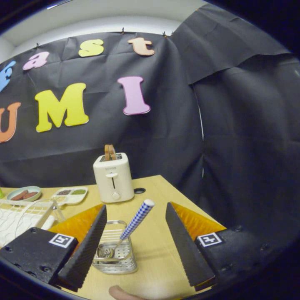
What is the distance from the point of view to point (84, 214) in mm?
108

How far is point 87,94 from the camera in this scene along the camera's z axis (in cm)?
66.2

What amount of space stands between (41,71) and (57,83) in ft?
0.74

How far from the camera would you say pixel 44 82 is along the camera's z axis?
0.55 meters

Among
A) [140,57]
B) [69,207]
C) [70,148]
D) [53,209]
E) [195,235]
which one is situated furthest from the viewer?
[140,57]

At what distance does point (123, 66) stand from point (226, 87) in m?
0.65

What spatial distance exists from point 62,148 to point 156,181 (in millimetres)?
554

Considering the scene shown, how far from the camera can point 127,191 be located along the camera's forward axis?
42.8cm

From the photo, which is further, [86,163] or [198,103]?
[198,103]

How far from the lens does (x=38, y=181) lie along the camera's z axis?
0.58 metres

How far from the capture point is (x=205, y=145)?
839 millimetres

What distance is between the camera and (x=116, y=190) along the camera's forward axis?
413mm

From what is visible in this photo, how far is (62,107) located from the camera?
0.62m

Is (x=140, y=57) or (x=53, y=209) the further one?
(x=140, y=57)

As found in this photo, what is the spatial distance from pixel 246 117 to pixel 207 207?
2.398 feet

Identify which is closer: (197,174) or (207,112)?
(207,112)

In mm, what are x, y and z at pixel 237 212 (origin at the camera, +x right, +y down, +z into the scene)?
(509, 395, 553)

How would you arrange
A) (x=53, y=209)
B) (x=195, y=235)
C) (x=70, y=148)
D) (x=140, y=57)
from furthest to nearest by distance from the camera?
(x=140, y=57) → (x=70, y=148) → (x=53, y=209) → (x=195, y=235)

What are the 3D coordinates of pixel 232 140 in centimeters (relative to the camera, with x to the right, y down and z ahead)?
(43.6, -5.9, 61.0)

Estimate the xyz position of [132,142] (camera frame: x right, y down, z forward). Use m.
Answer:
(-0.101, -0.054, 0.768)

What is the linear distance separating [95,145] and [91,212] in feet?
2.11

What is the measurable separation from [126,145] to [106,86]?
43.4cm

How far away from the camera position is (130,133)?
2.499 ft
